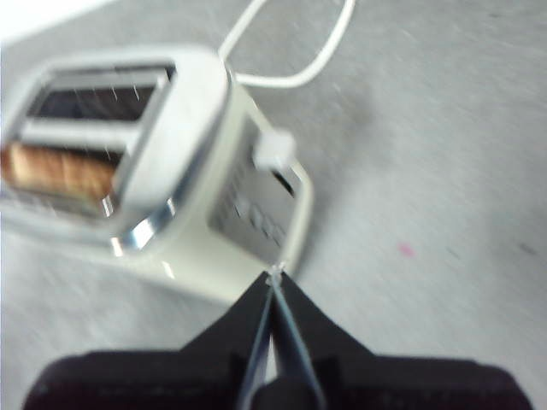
[request] How far would I have to move to get from the spot at pixel (496, 150) to the button at pixel (273, 149) in a straight line? [cm] Round it.
[reply] About 21 cm, straight-line.
[request] Could you work out the distance between the spot at pixel (102, 352) and the spot at pixel (202, 107)? [cm] Round it.
[reply] Close to 20 cm.
[request] Range to the spot at pixel (89, 161)? [cm] Round it.
[reply] It's roughly 25 cm from the lens.
[request] Depth ordering question: the spot at pixel (496, 150) in front of the button at pixel (273, 149) relative to the camera? True or false?
[reply] false
[request] depth from camera for the spot at pixel (102, 352)
[cm] Round it.
[reply] It's 6 cm away.
[request] I want to know how far the spot at pixel (344, 32) is from the camera. [cm] Round it.
[reply] Somewhere near 47 cm.
